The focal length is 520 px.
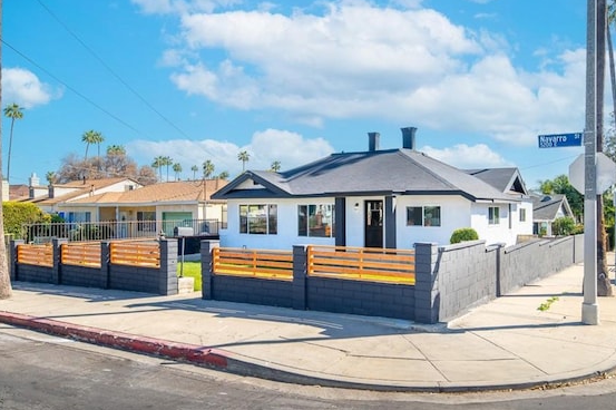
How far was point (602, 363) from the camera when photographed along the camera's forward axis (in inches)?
282

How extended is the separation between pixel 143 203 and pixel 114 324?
2937cm

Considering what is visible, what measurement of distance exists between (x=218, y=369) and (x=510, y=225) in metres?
22.5

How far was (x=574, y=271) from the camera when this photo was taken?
19600mm

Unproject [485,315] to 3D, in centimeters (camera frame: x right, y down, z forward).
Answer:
(356, 223, 1045)

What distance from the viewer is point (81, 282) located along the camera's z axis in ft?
51.7

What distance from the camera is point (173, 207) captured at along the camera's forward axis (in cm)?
3772

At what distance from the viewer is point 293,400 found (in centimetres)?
615

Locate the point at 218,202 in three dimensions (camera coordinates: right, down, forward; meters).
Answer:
(-6.22, -0.19, 36.64)

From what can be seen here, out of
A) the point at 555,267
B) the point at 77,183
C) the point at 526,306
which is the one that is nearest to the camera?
the point at 526,306

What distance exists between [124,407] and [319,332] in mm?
3939

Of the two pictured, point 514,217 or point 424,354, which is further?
point 514,217

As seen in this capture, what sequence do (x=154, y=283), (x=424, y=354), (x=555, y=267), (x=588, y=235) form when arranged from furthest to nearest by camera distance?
(x=555, y=267), (x=154, y=283), (x=588, y=235), (x=424, y=354)

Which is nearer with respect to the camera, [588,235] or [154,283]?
[588,235]

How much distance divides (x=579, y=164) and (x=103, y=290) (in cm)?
1254

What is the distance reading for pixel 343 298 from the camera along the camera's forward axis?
418 inches

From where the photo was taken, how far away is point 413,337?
8.75 metres

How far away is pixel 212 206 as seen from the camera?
123 ft

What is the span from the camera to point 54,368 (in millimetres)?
7716

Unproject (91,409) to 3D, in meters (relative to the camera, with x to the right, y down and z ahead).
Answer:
(-2.39, 2.26, 5.82)

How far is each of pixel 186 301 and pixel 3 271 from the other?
545cm

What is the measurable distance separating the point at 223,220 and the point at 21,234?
47.4ft
